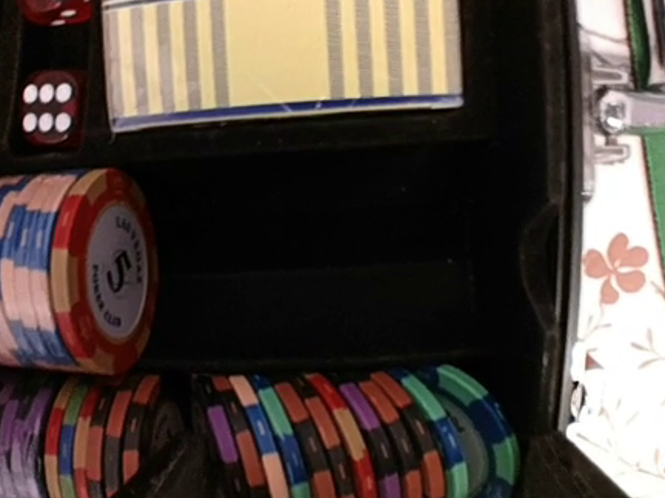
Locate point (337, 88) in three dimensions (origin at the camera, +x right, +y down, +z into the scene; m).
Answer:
(0.001, -0.027, 0.087)

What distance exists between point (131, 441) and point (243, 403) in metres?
0.023

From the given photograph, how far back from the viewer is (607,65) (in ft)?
0.350

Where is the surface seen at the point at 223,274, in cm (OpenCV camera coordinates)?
(-2.4, 0.6, 11.3)

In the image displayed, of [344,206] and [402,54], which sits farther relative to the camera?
[344,206]

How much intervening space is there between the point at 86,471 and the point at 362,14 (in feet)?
0.321

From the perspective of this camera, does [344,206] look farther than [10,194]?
Yes

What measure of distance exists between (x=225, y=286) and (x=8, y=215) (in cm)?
4.9

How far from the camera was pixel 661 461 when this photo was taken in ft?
0.445

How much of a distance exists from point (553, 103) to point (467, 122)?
0.056 feet

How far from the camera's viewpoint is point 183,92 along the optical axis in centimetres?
8.8

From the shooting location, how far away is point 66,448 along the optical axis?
8.8cm

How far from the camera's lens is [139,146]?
0.092 m

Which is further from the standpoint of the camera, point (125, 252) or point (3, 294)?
point (125, 252)

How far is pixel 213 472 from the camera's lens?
95 millimetres

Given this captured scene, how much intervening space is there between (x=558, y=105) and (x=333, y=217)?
2.06 inches

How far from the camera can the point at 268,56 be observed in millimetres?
86

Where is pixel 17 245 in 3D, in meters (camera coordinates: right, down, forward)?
(-0.053, 0.001, 0.078)

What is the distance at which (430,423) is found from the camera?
94 millimetres

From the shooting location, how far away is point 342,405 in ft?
0.314

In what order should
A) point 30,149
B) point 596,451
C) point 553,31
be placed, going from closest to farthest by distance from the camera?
point 553,31 < point 30,149 < point 596,451

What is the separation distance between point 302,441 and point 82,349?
42mm

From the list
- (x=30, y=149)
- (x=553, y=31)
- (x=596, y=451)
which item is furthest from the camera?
(x=596, y=451)
